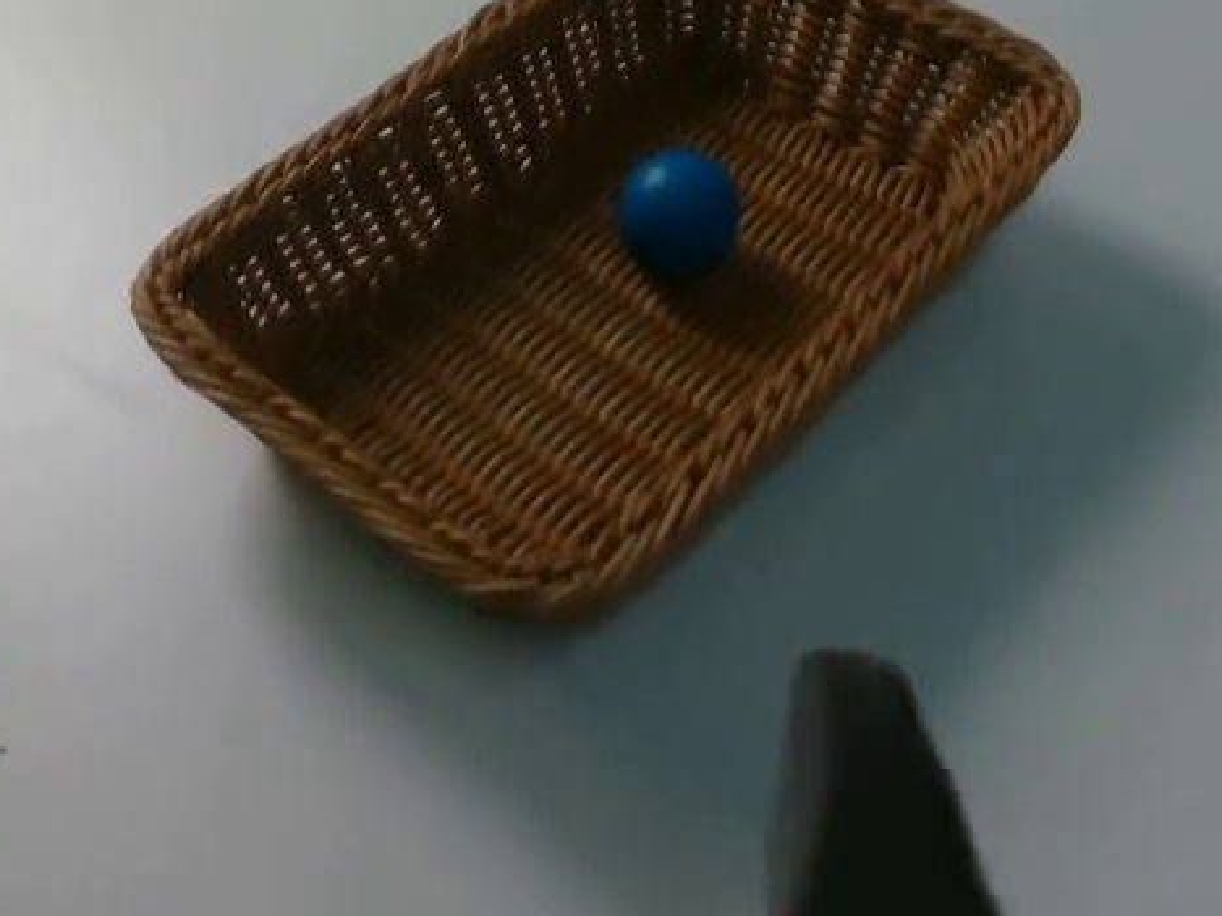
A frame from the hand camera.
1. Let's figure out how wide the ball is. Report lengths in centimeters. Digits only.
4.1
